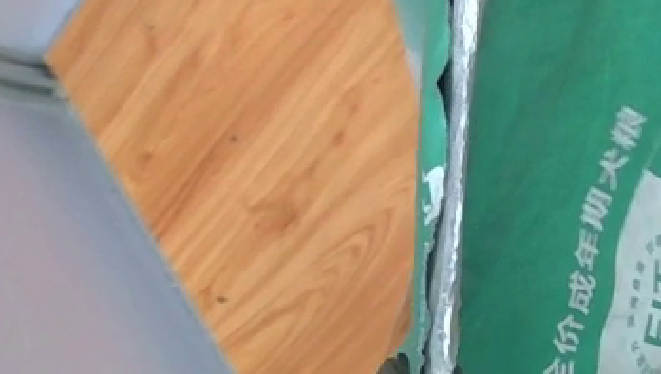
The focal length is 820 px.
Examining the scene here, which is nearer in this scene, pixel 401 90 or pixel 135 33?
pixel 401 90

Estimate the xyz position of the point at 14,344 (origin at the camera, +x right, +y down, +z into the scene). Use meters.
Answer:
(-0.204, 0.104, 0.553)

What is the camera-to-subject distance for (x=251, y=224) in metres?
0.61

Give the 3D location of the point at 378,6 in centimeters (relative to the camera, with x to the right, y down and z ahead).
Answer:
(3.4, -11.8, 56.0)

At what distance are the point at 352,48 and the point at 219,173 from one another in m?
0.14

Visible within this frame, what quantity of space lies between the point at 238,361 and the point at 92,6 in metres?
0.33

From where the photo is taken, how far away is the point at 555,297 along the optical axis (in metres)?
0.16

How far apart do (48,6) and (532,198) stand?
66.6 centimetres

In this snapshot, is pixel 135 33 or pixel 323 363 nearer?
pixel 323 363

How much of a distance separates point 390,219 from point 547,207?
381mm

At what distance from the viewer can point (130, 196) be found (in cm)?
68.2

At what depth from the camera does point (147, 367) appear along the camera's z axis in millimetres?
607

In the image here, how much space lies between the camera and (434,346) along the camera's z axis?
11.9 centimetres

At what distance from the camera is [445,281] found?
0.12 m

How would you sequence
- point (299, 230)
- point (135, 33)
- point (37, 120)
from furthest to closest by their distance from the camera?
1. point (37, 120)
2. point (135, 33)
3. point (299, 230)

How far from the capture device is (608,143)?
167mm

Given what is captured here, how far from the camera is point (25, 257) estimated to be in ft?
2.03

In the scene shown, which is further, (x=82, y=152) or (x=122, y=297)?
(x=82, y=152)

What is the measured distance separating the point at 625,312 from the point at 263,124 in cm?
45.6

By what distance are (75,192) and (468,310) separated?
60.5 cm

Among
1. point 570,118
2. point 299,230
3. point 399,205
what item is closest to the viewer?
point 570,118

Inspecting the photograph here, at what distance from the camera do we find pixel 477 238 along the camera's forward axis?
0.496 feet

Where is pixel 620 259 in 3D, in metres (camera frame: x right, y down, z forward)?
(0.063, 0.015, 0.171)
